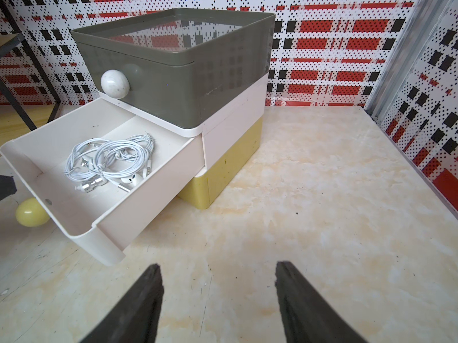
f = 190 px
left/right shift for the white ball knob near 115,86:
0.115 metres left
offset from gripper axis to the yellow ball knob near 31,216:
0.190 metres left / 0.039 metres down
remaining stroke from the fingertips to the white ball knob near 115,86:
0.164 metres
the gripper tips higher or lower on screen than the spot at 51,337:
higher
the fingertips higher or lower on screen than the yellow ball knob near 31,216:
lower
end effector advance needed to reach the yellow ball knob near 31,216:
0.090 metres
